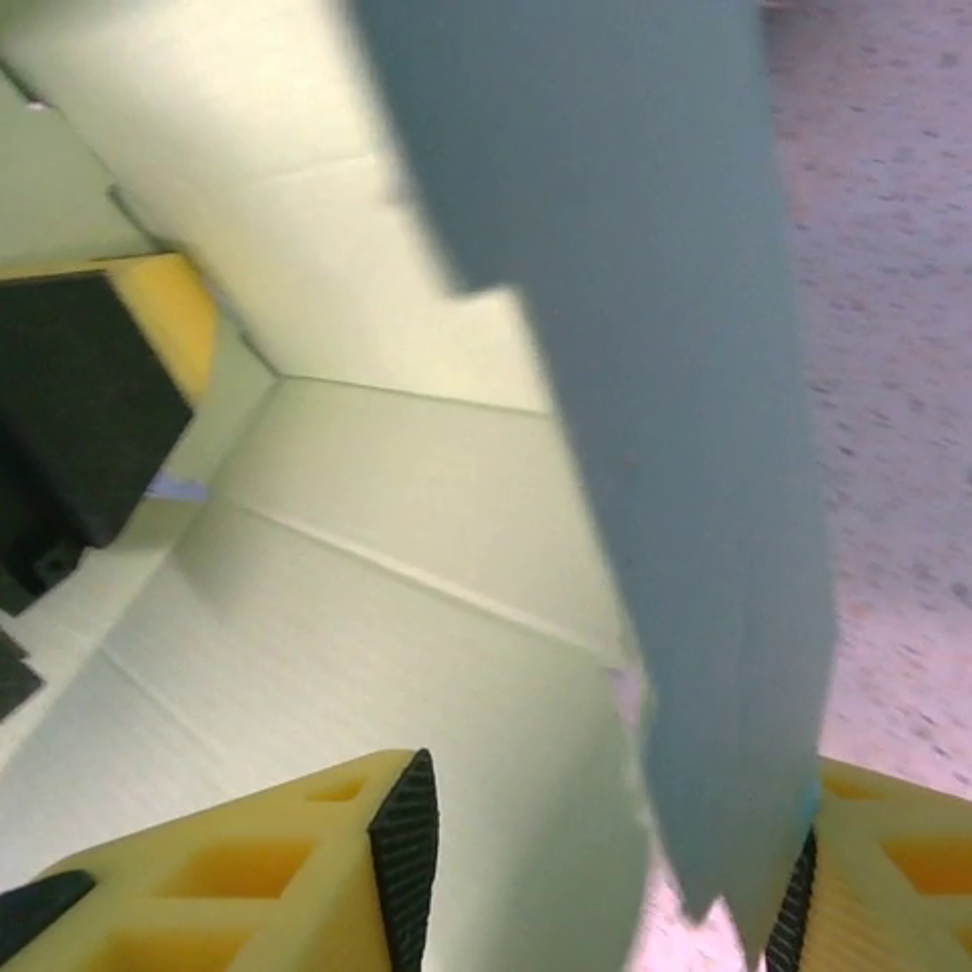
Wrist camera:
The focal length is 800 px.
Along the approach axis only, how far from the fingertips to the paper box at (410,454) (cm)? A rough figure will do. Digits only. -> 11
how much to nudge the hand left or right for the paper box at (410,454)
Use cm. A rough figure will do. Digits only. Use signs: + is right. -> -4
